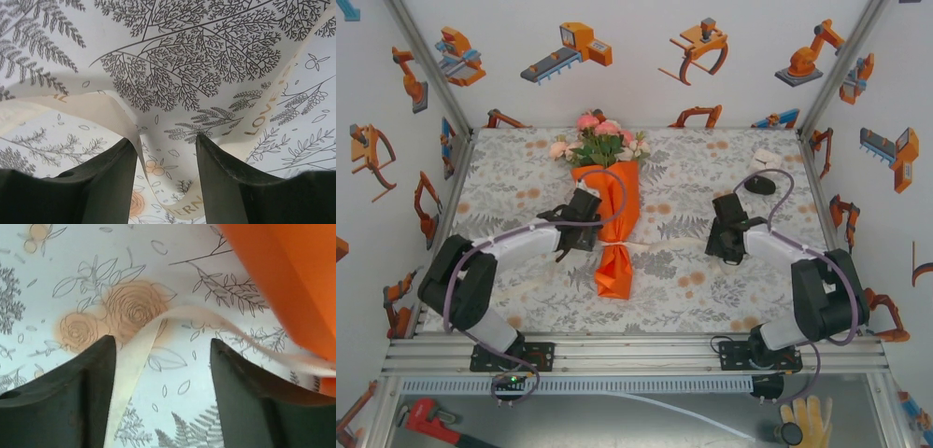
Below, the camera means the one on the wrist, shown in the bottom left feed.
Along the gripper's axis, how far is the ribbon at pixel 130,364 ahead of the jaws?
That'd be 0.9 cm.

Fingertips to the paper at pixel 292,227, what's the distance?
8.7 cm in a straight line.

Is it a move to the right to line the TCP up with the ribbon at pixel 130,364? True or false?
false

